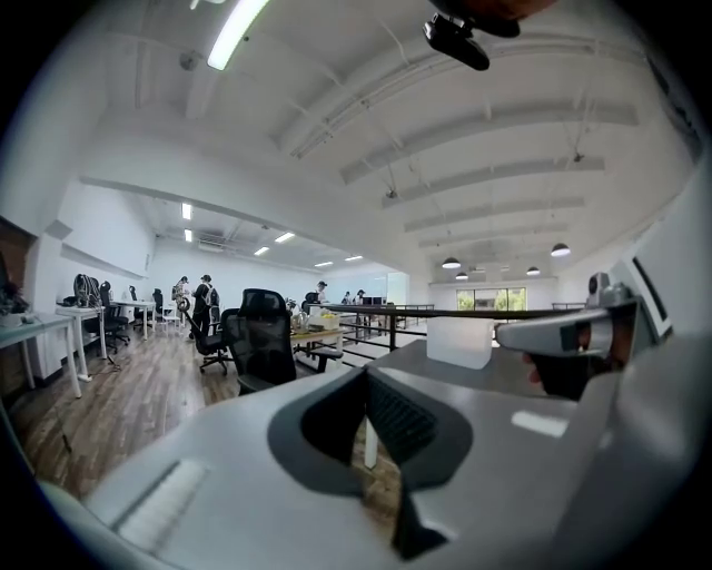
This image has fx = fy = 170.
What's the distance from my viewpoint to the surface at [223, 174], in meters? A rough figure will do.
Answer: 1.50 meters
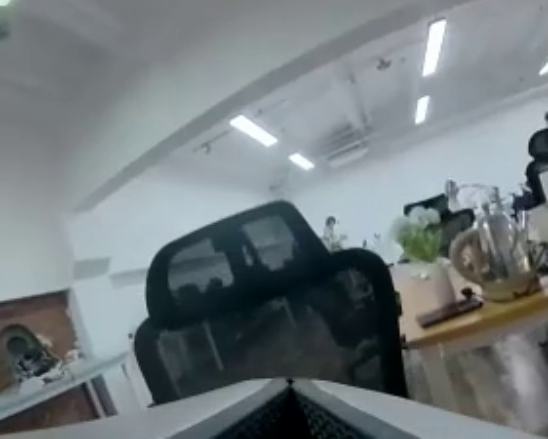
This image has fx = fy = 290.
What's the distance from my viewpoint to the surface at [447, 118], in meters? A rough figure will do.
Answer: 4.31 meters
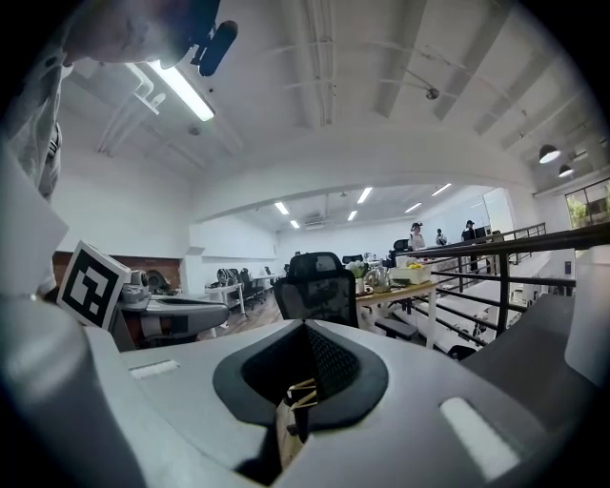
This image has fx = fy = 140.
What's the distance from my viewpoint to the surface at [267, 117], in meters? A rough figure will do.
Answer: 1.85 meters
